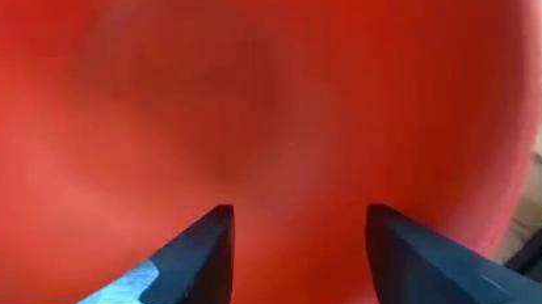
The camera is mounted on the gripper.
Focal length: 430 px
Quick one: depth of the spot at pixel (x=427, y=282) (millimeters)? 75 mm
Does the spot at pixel (x=150, y=3) lie beyond 200 mm of the camera? Answer yes or no. no
What's farther from the viewpoint: the spot at pixel (x=358, y=100) or the spot at pixel (x=453, y=66)? the spot at pixel (x=358, y=100)
In this image, is the spot at pixel (x=486, y=215) over 40 mm away from the camera? Answer yes or no. yes
Q: distance between the spot at pixel (x=486, y=215) and the spot at pixel (x=467, y=257) (millimeters)? 18 mm
Range to the spot at pixel (x=467, y=257) (millimeters)? 77 mm
distance from camera to the spot at pixel (x=507, y=285) (millimeters)? 67 mm
Not the pixel distance, the real one: how far is the spot at pixel (x=453, y=66) from the spot at pixel (x=358, y=100) (millimeters)? 32 mm
